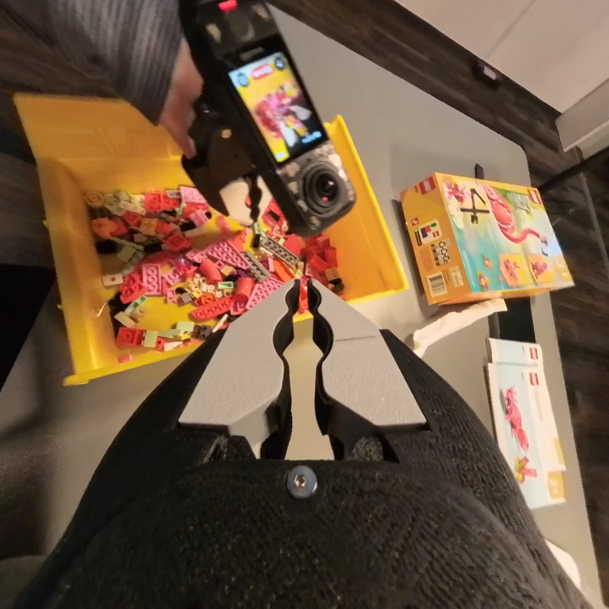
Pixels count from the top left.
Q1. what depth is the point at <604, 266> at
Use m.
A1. 2.063 m or so.

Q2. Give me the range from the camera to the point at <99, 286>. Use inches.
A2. Its depth is about 9.6 in.

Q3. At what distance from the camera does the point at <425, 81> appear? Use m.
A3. Depth: 1.868 m.

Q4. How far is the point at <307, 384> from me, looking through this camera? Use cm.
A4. Close to 30.3 cm.

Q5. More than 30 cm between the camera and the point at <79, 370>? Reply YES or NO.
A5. NO

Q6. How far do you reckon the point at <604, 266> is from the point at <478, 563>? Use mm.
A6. Around 3151 mm, point to point.

